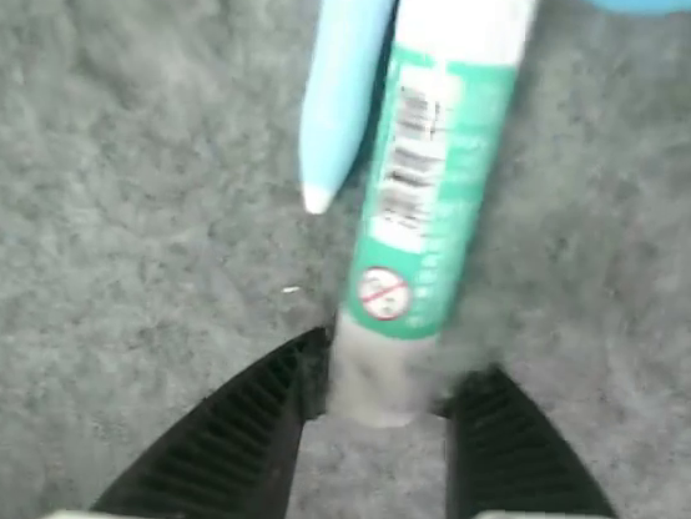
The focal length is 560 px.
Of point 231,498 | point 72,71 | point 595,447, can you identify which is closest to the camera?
point 231,498

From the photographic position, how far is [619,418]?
0.426ft

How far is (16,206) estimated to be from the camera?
118mm

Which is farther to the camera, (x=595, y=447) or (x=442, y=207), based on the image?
(x=595, y=447)

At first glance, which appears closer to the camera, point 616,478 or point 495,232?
point 495,232

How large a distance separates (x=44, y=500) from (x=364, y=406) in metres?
0.095

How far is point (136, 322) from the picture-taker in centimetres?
12.8

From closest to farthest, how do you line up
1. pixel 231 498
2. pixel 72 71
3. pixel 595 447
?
pixel 231 498, pixel 72 71, pixel 595 447

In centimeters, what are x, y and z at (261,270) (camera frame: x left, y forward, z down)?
(1.8, 12.0, 0.2)

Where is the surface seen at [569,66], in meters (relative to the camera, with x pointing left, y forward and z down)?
(-0.040, 0.098, -0.034)

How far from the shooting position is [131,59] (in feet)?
0.342

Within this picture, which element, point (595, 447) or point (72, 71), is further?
point (595, 447)

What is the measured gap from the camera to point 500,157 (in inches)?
4.18

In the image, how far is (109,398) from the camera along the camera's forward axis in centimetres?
13.8

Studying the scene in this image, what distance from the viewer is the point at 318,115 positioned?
9.8cm

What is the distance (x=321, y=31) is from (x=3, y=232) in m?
0.079

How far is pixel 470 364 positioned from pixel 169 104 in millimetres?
83

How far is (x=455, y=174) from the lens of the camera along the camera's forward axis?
0.097m

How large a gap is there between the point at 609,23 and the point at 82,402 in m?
0.139

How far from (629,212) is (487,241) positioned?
28mm

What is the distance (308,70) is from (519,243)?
0.175ft

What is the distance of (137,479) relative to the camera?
0.283 ft

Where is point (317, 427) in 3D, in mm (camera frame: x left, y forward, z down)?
(7, 137, 41)
